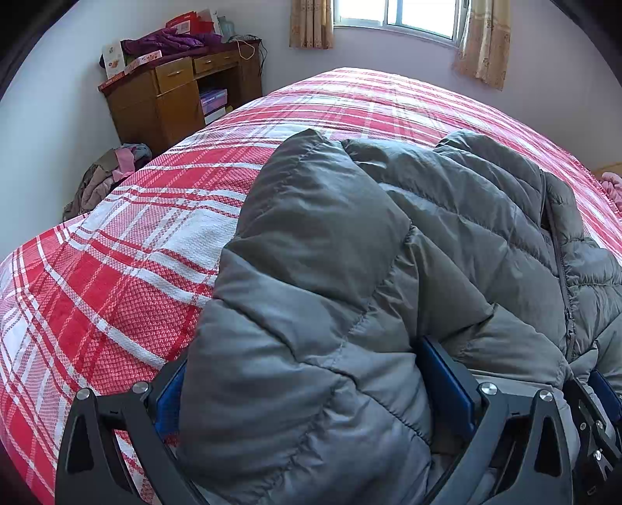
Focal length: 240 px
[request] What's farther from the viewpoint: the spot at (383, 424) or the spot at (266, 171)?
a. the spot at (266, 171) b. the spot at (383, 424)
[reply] a
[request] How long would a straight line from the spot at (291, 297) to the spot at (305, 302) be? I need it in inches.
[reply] 0.2 inches
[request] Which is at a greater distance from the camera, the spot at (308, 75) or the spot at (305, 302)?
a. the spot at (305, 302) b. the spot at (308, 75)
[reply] b
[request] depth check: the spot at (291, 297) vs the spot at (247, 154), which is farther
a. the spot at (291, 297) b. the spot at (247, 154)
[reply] b
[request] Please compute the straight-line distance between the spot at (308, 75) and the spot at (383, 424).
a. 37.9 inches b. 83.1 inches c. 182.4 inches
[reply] b
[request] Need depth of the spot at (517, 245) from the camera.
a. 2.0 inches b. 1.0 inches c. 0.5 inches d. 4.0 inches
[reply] d
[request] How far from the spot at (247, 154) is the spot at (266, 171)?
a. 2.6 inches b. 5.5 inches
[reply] b
